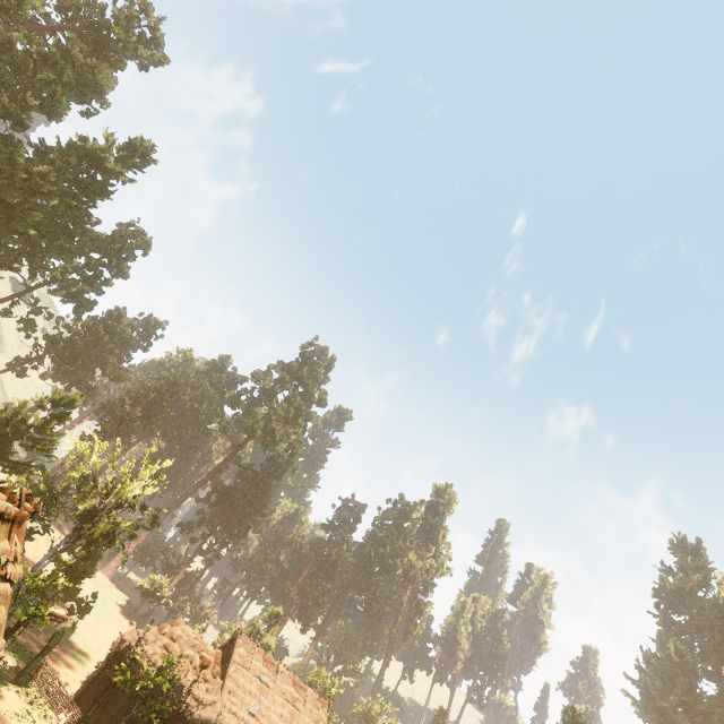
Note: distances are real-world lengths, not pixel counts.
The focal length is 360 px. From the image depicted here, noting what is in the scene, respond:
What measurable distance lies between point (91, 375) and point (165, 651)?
182 feet

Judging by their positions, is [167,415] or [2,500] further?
[167,415]

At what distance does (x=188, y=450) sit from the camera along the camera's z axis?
225 ft

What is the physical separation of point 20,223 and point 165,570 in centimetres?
5361

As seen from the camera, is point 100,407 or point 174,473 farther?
point 174,473

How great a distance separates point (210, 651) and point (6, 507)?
23034 millimetres

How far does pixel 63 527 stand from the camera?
55062 mm

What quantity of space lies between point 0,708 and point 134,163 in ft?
157

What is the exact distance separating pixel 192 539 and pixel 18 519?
52.6 meters

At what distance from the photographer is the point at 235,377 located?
75.3 meters

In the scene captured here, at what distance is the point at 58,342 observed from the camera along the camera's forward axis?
50.1 m

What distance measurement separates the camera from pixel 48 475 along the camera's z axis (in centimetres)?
3894

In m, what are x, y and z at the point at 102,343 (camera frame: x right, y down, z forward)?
(-40.14, -2.89, 55.97)

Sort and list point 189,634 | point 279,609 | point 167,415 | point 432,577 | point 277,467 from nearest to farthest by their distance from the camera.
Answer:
point 189,634 → point 279,609 → point 167,415 → point 277,467 → point 432,577

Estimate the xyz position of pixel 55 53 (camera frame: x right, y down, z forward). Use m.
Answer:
(-28.05, -28.26, 33.19)

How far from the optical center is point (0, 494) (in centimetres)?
1133

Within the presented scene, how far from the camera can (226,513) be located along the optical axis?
6281 centimetres

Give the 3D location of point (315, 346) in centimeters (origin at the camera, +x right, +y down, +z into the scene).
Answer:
(-1012, -329, 7800)

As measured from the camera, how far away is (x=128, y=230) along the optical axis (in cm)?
4988

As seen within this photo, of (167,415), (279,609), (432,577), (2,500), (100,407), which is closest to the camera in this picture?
(2,500)

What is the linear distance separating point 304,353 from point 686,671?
91769mm

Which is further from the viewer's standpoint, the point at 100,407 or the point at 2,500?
the point at 100,407

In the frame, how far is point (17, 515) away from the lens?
12.2 metres
